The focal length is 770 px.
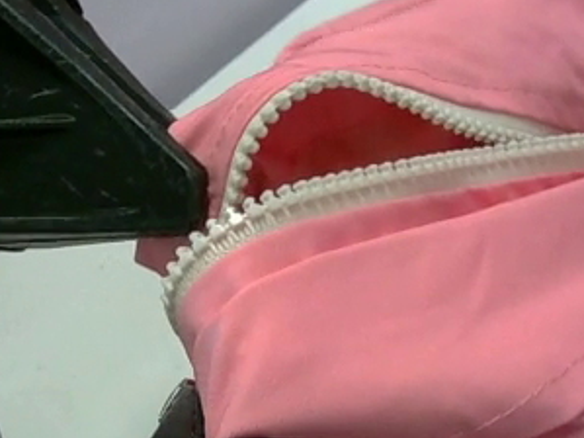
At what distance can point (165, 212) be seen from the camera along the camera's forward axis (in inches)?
6.19

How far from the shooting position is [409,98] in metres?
0.186

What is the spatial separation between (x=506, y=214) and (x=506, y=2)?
7.4cm

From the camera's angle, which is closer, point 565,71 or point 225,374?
point 225,374

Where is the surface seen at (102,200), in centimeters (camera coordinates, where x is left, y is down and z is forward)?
(4.0, -0.4, 16.2)

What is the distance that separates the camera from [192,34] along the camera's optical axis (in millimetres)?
821

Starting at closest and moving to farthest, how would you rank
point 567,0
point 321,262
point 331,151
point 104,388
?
point 321,262
point 331,151
point 567,0
point 104,388

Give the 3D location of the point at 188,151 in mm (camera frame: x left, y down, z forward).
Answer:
(22, -14, 164)

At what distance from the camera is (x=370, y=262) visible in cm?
15.6

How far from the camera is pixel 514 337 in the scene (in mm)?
165

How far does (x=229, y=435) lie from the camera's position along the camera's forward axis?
11.2 cm

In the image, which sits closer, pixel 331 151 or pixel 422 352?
pixel 422 352

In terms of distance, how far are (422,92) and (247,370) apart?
0.302ft

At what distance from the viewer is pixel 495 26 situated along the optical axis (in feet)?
0.710

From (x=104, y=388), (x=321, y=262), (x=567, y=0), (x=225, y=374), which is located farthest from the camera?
(x=104, y=388)

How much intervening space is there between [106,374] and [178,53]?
405 mm

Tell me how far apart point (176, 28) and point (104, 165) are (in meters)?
0.677

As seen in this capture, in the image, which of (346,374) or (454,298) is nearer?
(346,374)

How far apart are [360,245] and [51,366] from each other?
18.18 inches

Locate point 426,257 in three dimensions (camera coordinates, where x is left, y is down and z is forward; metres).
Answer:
(-0.028, 0.008, 0.164)

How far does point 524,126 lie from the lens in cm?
20.0

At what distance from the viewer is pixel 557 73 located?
212 mm

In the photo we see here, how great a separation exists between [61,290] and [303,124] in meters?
0.499
